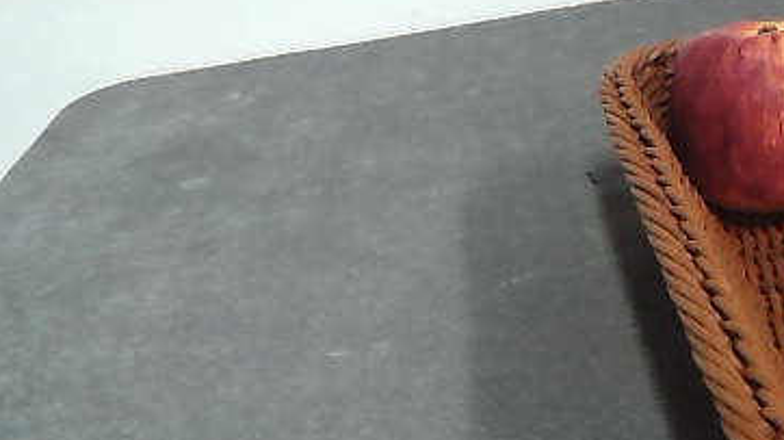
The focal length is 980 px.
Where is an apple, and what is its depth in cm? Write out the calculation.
Position in the image: (772, 107)
Opposite edges: (766, 22), (780, 208)
Size in the image = sqrt((780 - 766)^2 + (208 - 22)^2) = 187 px
Actual size: about 6.6 cm
Distance = focal length * actual size / size in the image = 980 * 6.6 / 187 = 34.6 cm
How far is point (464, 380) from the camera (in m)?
0.349
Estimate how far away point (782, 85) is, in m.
0.340
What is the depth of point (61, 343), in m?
0.426
